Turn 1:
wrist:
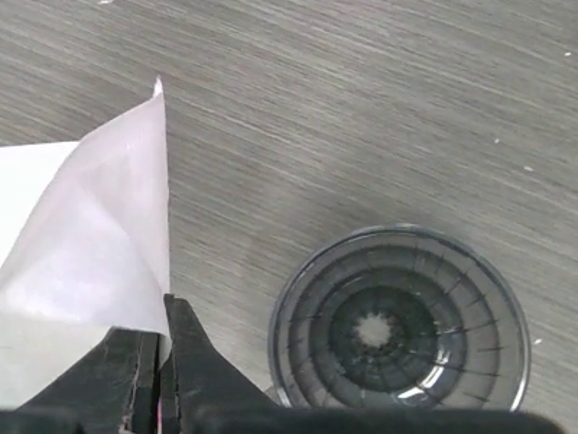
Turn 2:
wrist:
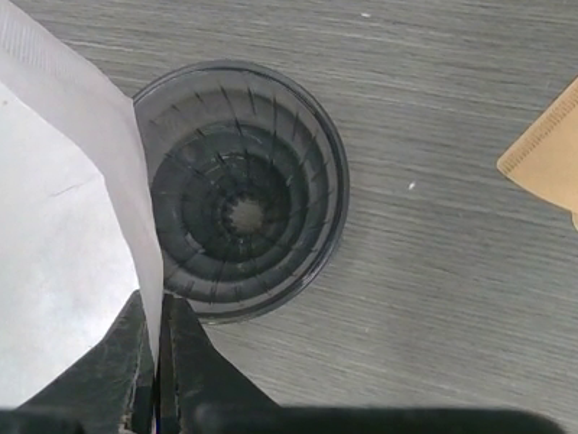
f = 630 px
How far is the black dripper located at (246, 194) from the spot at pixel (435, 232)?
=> The black dripper located at (246, 194) and the spot at pixel (435, 232) are 9.3 cm apart.
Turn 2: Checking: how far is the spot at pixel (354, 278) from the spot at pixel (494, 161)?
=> The spot at pixel (354, 278) and the spot at pixel (494, 161) sit about 8.5 cm from each other.
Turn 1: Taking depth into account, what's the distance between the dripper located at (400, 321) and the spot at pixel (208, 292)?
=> The distance from the dripper located at (400, 321) to the spot at pixel (208, 292) is 10.7 cm.
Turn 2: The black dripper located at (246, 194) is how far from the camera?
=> The black dripper located at (246, 194) is at a depth of 32.4 cm.
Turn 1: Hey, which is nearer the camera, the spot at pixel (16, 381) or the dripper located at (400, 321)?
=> Checking the spot at pixel (16, 381) against the dripper located at (400, 321), the one with less depth is the spot at pixel (16, 381).
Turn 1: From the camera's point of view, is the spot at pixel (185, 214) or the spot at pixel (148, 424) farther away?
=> Looking at the spot at pixel (148, 424) and the spot at pixel (185, 214), the one further back is the spot at pixel (185, 214).
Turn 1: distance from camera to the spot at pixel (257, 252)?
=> From the lens, the spot at pixel (257, 252) is about 36.3 cm away.
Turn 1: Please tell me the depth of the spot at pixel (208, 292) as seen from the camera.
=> Relative to the camera, the spot at pixel (208, 292) sits at a depth of 36.1 cm.
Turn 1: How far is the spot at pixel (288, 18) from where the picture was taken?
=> Looking through the camera, the spot at pixel (288, 18) is about 37.4 cm away.
